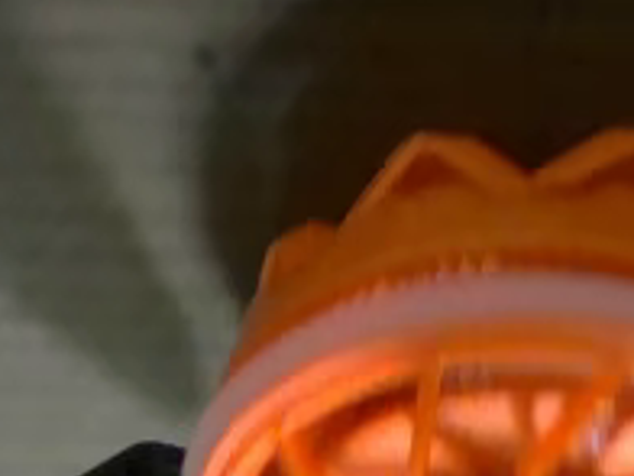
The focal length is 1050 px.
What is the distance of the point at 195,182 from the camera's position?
0.09 meters

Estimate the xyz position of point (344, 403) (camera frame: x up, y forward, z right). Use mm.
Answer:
(-11, 72, 2)

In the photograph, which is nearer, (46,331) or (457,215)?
(457,215)

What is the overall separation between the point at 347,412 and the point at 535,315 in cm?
1.6

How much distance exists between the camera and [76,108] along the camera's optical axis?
0.09 m

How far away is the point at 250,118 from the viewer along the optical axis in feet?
0.28

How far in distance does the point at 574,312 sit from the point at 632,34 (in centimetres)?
2.3

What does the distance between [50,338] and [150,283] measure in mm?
12

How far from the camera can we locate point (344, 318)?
0.07 m

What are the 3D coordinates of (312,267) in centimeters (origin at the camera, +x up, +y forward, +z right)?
(-0.2, 7.7, 0.0)

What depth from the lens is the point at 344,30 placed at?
78mm

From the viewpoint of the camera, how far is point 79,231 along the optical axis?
9.5 cm

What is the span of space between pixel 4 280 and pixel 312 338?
0.127 ft

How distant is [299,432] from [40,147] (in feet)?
0.11

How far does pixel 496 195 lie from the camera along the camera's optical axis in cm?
7.4

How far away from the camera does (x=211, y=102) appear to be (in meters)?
0.08

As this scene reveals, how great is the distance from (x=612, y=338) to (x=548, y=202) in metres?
0.01

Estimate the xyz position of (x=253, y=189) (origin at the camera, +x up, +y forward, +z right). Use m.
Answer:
(0.004, 0.089, -0.005)

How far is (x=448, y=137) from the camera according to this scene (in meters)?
0.08
